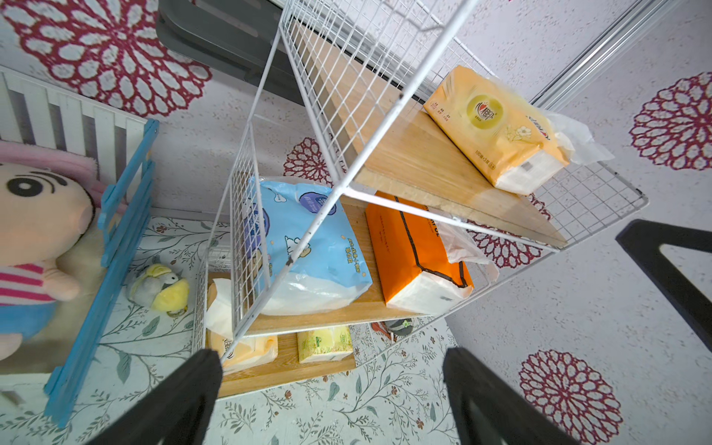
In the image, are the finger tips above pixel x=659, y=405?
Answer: yes
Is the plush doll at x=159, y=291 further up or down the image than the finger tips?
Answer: up
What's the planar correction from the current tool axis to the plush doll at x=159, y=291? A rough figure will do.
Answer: left by 0.26 meters; down by 0.16 meters
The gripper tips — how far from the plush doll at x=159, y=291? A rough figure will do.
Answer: 0.38 meters
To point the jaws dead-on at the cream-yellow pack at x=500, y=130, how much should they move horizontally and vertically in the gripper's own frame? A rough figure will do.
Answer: right by 0.15 meters; up by 0.05 meters
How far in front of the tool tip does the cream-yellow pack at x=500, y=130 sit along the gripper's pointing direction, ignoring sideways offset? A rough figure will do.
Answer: 0.17 meters
